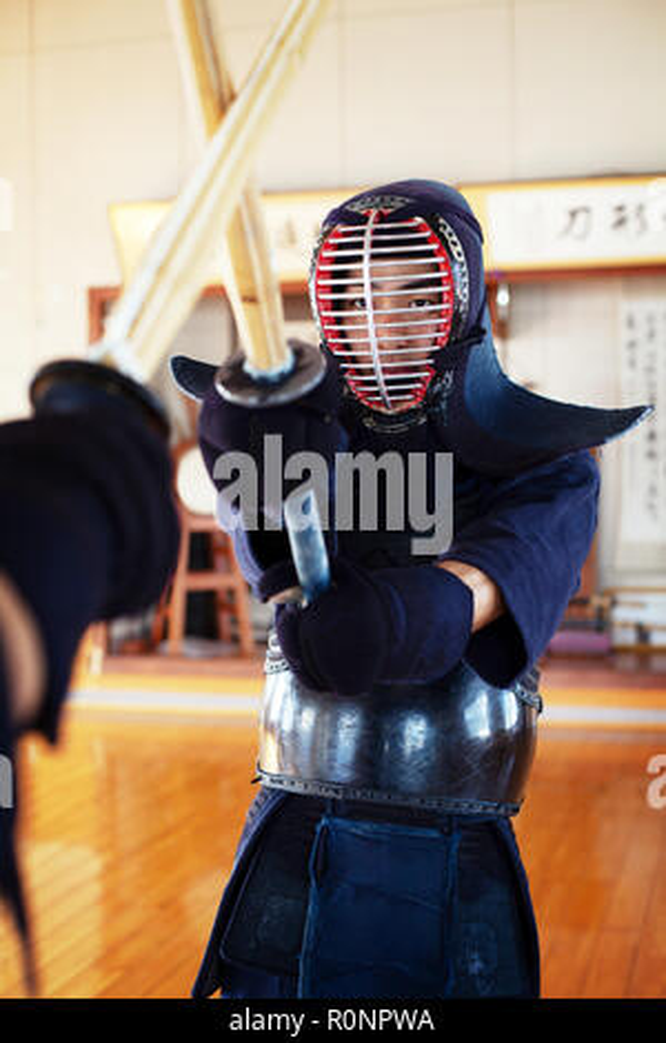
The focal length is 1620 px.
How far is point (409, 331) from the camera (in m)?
2.03
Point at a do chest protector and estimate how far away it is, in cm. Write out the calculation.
Position in the image: (400, 742)
Endpoints: (260, 733), (533, 748)
Span in pixels = √((533 − 260)² + (748 − 733)²) = 273 px
Actual span ≈ 35.0 cm
Depth = focal length × actual span ÷ span in pixels = 1620 × 35.0 ÷ 273 = 207.7 cm
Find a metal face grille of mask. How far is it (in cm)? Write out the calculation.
Position in the image: (385, 307)
Endpoints: (378, 209), (394, 411)
Span in pixels = √((394 − 378)² + (411 − 209)²) = 203 px
Actual span ≈ 25.3 cm
Depth = focal length × actual span ÷ span in pixels = 1620 × 25.3 ÷ 203 = 201.9 cm
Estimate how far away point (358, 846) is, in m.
2.07
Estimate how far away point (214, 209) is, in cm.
136.2
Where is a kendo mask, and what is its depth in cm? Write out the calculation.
Position in the image: (425, 336)
Endpoints: (323, 238), (558, 456)
Span in pixels = √((558 − 323)² + (456 − 238)²) = 321 px
Actual span ≈ 40.5 cm
Depth = focal length × actual span ÷ span in pixels = 1620 × 40.5 ÷ 321 = 204.4 cm
